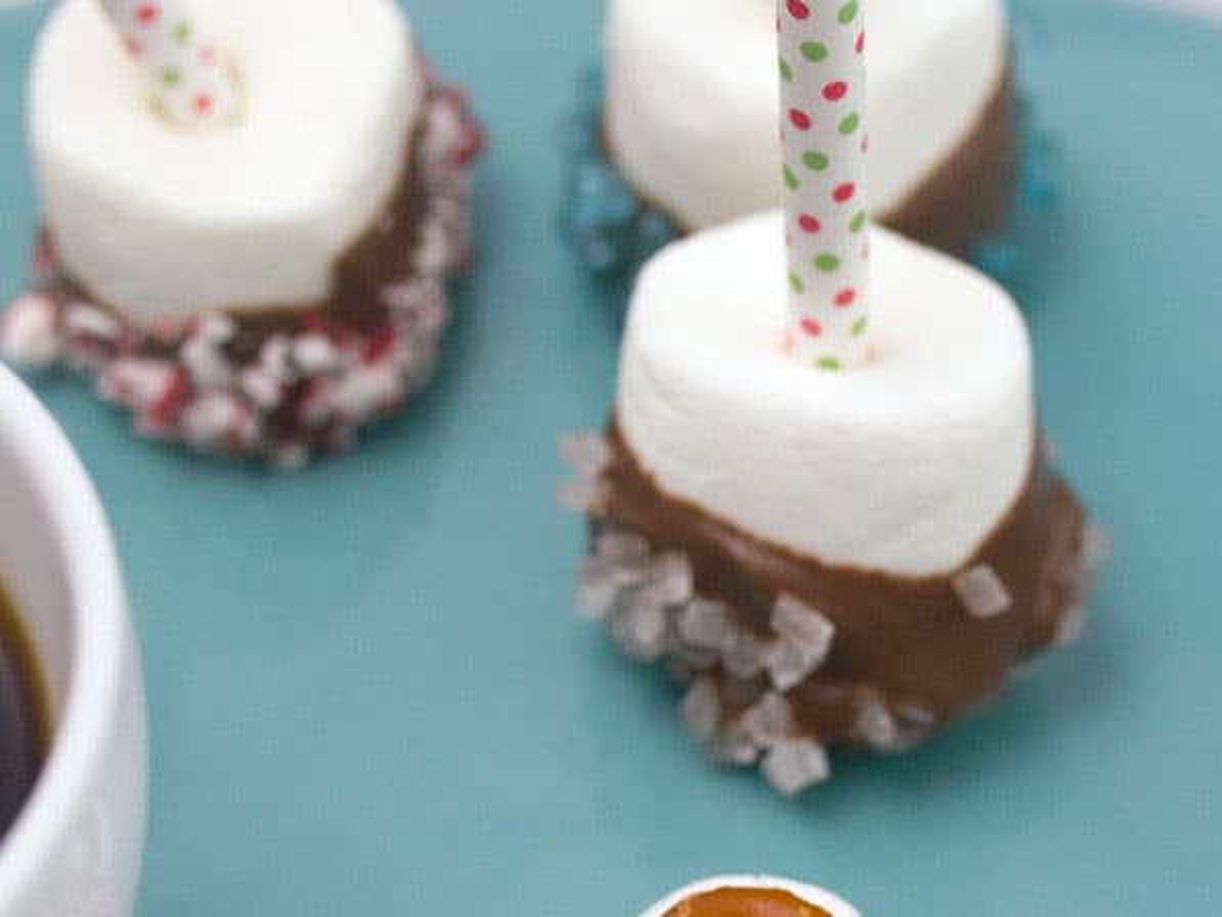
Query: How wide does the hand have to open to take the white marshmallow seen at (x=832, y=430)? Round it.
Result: about 3 cm
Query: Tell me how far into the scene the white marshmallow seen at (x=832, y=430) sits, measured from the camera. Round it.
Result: about 32 cm
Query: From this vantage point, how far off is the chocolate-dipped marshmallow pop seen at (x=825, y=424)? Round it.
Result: about 32 cm
